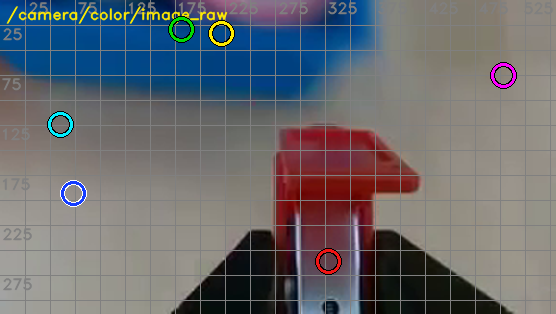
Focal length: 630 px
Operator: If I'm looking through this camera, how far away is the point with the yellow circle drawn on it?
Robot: 21.8 cm
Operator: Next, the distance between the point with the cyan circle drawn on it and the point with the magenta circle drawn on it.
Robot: 19.6 cm
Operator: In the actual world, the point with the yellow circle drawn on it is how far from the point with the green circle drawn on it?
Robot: 1.4 cm
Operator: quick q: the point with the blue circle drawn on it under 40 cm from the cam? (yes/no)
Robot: Yes
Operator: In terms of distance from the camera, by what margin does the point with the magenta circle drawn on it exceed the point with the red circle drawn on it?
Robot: 19.1 cm
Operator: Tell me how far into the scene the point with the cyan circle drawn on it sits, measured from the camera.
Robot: 25.3 cm
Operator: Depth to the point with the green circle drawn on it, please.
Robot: 21.7 cm
